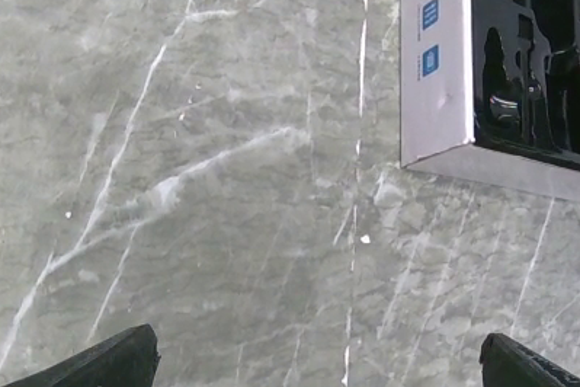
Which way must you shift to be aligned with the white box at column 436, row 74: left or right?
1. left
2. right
2

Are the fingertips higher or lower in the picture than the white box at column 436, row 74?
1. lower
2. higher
1

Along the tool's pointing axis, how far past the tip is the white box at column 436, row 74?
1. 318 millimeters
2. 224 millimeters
2

